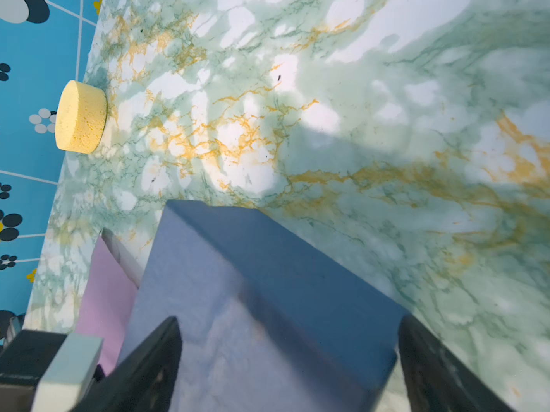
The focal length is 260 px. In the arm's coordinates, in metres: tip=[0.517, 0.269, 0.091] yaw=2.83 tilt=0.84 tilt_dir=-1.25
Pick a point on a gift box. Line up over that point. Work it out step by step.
Gift box: pixel (257, 297)
Spot straight below the gripper: (286, 329)
Error right in the picture ≈ -0.013 m
Error up in the picture ≈ 0.008 m
Picture right, in the arm's axes = (cos(yaw), sin(yaw)) = (cos(2.83), sin(2.83)) = (-0.952, 0.307)
Picture up, in the arm's axes = (-sin(yaw), cos(yaw)) = (-0.307, -0.952)
Move = error right · picture right + error up · picture up = -0.013 · (-0.952, 0.307) + 0.008 · (-0.307, -0.952) = (0.010, -0.012) m
Goal = tip + move = (0.517, 0.269) + (0.010, -0.012) = (0.527, 0.257) m
Length of the move = √(0.010² + (-0.012)²) = 0.016 m
Lined up before moving (within 0.02 m)? 0.016 < 0.02, so yes
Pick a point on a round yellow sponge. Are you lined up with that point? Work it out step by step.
Round yellow sponge: pixel (80, 117)
Spot straight below the gripper: (286, 329)
Error right in the picture ≈ -0.379 m
Error up in the picture ≈ 0.184 m
Picture right, in the arm's axes = (cos(yaw), sin(yaw)) = (cos(2.83), sin(2.83)) = (-0.952, 0.307)
Picture up, in the arm's axes = (-sin(yaw), cos(yaw)) = (-0.307, -0.952)
Move = error right · picture right + error up · picture up = -0.379 · (-0.952, 0.307) + 0.184 · (-0.307, -0.952) = (0.304, -0.292) m
Goal = tip + move = (0.517, 0.269) + (0.304, -0.292) = (0.821, -0.023) m
Length of the move = √(0.304² + (-0.292)²) = 0.422 m
Lined up (within 0.02 m)? 0.422 ≥ 0.02, so no
